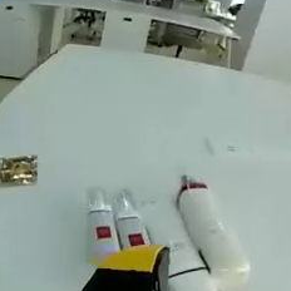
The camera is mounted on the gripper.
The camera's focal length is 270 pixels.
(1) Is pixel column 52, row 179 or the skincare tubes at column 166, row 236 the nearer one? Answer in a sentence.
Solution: Depth-wise, of pixel column 52, row 179 and the skincare tubes at column 166, row 236, the nearer is the skincare tubes at column 166, row 236.
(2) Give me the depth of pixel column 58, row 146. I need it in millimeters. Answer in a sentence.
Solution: In camera coordinates, pixel column 58, row 146 has a depth of 419 mm.
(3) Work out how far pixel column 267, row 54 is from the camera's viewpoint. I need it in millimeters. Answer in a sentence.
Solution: Pixel column 267, row 54 appears at a camera distance of 2376 mm.
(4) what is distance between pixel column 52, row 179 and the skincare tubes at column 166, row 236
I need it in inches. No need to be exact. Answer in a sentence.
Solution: As the crow flies, pixel column 52, row 179 to the skincare tubes at column 166, row 236 is 7 in.
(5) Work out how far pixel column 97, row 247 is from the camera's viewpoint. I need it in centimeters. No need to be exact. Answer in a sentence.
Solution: Along the camera's viewing axis, pixel column 97, row 247 is 24 cm out.
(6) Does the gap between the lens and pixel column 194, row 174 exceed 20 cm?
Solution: yes
